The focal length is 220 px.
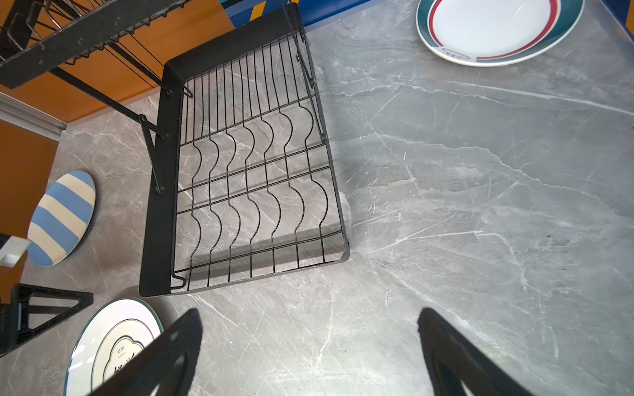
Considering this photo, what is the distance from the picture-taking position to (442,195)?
0.302 meters

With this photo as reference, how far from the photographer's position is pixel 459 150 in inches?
12.24

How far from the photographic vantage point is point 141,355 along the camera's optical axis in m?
0.067

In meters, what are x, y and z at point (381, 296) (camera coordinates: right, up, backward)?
(0.082, -0.117, -0.290)

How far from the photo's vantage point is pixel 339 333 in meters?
0.291

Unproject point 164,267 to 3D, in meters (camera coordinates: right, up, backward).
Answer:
(-0.235, -0.100, -0.337)

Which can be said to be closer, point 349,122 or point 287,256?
point 287,256

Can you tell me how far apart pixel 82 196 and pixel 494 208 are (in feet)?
2.549

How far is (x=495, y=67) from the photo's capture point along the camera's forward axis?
330 mm

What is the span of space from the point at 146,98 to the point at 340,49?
477 millimetres

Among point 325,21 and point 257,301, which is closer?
point 257,301

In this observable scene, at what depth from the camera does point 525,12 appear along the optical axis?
33.5 centimetres

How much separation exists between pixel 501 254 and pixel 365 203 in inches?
6.56

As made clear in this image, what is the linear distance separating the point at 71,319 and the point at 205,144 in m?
0.399

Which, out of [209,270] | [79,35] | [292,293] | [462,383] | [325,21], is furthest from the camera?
[325,21]

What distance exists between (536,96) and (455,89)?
96mm

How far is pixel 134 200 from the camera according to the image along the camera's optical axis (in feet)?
1.469

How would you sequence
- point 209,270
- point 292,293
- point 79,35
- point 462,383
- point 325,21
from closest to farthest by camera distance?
point 462,383 → point 79,35 → point 292,293 → point 209,270 → point 325,21

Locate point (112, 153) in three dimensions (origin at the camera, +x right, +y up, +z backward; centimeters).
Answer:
(-48.2, 9.7, -50.7)

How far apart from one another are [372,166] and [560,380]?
0.931ft

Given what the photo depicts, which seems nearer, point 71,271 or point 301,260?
point 301,260

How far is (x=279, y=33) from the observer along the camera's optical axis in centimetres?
42.1

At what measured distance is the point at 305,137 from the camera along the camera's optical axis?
0.378m
